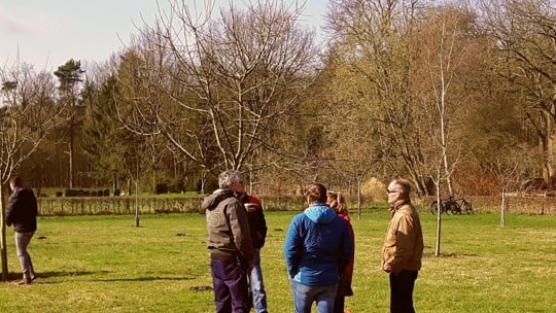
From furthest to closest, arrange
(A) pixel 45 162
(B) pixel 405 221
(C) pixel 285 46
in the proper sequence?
(A) pixel 45 162
(C) pixel 285 46
(B) pixel 405 221

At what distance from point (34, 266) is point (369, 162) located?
32.7m

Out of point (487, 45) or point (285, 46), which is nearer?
point (285, 46)

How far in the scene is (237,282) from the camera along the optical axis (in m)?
8.49

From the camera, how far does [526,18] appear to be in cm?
5172

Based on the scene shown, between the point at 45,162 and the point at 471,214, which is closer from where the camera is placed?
the point at 471,214

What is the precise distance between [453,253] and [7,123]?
1303 centimetres

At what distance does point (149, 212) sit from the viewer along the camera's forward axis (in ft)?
147

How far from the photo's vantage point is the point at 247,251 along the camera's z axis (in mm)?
8433

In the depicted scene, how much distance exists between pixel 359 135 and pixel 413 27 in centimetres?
767

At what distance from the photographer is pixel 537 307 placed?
1244 cm

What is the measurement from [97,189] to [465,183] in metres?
29.7

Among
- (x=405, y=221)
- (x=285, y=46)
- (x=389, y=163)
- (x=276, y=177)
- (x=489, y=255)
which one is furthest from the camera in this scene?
(x=389, y=163)

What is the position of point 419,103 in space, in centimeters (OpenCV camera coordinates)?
(760, -284, 4627)

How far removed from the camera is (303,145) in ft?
142

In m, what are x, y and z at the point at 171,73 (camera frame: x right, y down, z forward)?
(-2.25, -1.76, 18.57)

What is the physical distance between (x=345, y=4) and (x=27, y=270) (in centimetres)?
4211

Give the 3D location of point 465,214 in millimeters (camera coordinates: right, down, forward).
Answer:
(9196, 2849, 42152)

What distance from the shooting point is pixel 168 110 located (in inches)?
938

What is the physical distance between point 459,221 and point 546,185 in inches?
715

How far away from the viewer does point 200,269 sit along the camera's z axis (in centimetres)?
1774

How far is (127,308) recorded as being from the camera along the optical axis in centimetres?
1256

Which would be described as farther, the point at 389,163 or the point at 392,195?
the point at 389,163
